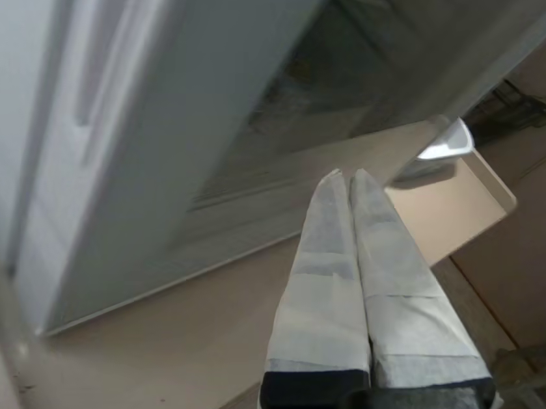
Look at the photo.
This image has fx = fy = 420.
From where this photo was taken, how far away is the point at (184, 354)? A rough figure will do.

33cm

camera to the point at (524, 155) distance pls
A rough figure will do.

174cm

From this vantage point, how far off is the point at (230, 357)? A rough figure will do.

35cm

